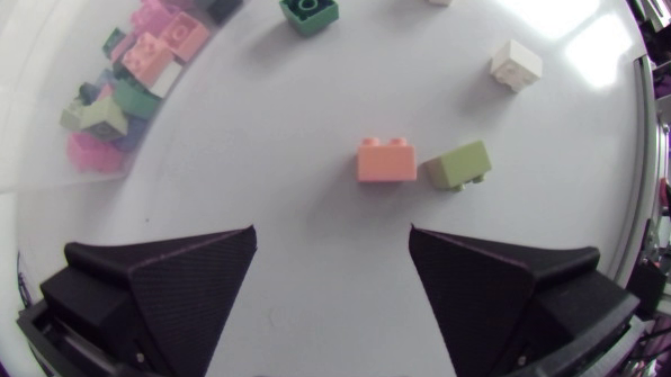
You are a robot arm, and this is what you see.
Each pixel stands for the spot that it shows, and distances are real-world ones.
Input: What is the direct line distance between pixel (373, 270) and pixel (538, 61)? No need to be exact. Write numbers in words.
Output: twenty centimetres
Input: Tell me the distance between the camera and pixel (154, 131). No need to be exact. Write numbers in words.
Output: seventeen centimetres
Input: Let me know how far beyond pixel (209, 242) pixel (307, 313) sits along the viewing direction. No need to be exact. Write numbers in words.
Output: ten centimetres
Input: Tell me the distance between the camera and pixel (184, 160). No need to be exact. Write numbers in words.
Output: seventeen centimetres
Input: Checking: how far is pixel (155, 224) from my camera right now? No need to be exact. Write numbers in words.
Output: seventeen centimetres
Input: Camera-to-pixel (373, 270) range? No need to be exact. Write numbers in words.
Output: seventeen centimetres
Input: Camera distance of pixel (538, 61)? No need to be exact. Write numbers in words.
Output: thirteen centimetres
